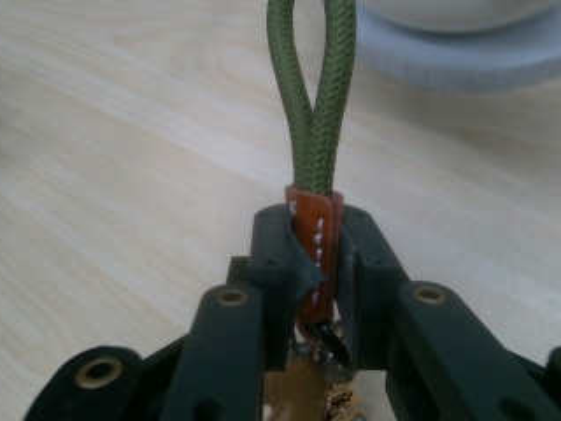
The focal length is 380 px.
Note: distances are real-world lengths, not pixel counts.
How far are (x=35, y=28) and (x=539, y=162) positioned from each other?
1.139 ft

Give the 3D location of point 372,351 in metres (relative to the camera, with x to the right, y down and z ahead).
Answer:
(0.019, 0.029, 0.079)

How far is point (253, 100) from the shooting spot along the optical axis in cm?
21.3

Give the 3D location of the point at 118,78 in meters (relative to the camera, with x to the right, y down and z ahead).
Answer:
(-0.107, -0.087, 0.248)

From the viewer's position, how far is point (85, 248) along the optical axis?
0.685ft

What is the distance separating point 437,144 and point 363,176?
3.6 centimetres

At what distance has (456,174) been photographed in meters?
0.17

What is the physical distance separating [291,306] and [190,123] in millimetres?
166

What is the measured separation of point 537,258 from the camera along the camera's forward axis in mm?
151

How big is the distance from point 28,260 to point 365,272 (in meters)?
0.22

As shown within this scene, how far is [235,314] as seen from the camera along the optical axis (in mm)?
64

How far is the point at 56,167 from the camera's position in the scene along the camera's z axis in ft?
0.77

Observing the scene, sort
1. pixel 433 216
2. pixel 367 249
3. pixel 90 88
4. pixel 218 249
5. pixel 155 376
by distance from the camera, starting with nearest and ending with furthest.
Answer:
pixel 155 376
pixel 367 249
pixel 433 216
pixel 218 249
pixel 90 88

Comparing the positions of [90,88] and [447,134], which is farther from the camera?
[90,88]

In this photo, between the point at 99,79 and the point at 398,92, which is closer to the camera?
the point at 398,92

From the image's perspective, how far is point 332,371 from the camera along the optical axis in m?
0.10

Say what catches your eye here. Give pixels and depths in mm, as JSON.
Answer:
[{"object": "keychain", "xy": [316, 237], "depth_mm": 88}]

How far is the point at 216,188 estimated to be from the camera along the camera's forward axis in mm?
200
